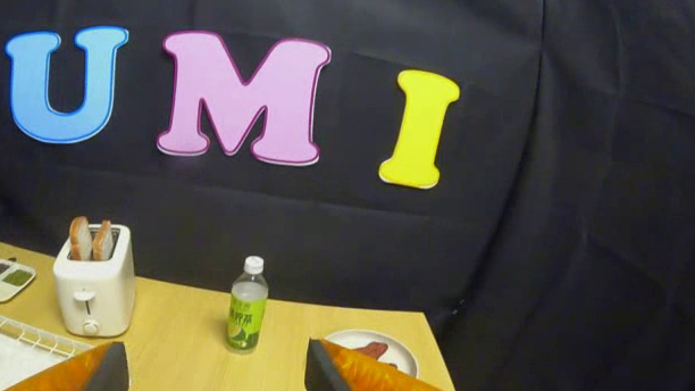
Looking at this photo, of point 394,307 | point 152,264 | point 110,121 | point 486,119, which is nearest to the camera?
point 110,121

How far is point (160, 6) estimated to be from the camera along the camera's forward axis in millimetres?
616

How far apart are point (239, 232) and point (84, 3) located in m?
0.712

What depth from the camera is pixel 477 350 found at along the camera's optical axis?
1012 millimetres

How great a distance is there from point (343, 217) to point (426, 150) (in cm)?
26.7

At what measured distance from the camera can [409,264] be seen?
96.4 centimetres

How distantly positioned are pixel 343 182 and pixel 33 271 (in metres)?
0.739

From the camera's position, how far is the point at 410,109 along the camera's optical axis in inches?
32.56

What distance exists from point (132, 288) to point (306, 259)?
0.413m

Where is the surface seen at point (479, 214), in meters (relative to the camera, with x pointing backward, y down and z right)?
(-0.974, 0.054, 0.367)

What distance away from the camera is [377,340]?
68.2 cm

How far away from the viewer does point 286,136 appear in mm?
774

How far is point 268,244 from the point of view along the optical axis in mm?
846

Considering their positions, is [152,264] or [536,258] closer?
[152,264]

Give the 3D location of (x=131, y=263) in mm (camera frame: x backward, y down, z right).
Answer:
(-623, 155, -412)

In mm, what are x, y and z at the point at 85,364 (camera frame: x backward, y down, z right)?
(-94, 70, -86)

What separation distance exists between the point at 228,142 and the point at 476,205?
65.3 centimetres

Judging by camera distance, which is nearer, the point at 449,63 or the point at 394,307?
the point at 449,63

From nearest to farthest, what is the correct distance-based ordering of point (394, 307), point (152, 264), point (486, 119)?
point (152, 264) < point (486, 119) < point (394, 307)

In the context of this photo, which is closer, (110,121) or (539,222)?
(110,121)

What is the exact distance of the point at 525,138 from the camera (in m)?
0.942

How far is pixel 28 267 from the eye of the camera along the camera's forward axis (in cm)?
57.2

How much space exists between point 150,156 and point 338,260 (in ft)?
1.727
